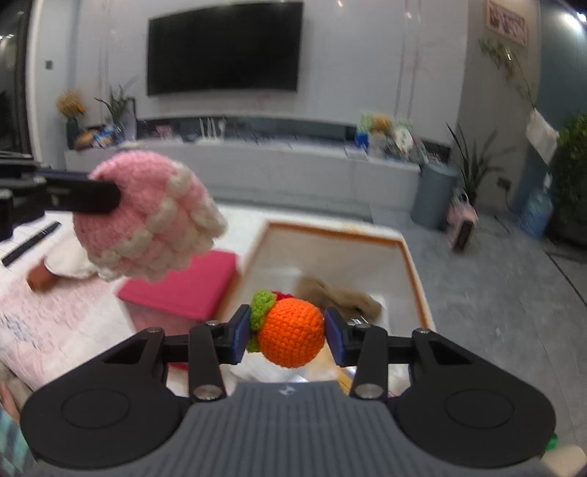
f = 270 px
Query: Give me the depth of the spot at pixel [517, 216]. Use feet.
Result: 6.0 feet
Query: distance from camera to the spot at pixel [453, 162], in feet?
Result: 5.7 feet
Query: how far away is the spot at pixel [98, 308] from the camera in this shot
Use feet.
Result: 1.2 feet
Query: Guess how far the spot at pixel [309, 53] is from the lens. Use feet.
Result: 5.0 feet
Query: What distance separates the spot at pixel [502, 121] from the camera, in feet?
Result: 4.8 feet
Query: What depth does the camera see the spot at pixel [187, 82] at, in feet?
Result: 5.3 feet
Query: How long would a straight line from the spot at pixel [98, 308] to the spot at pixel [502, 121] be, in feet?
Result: 8.1 feet
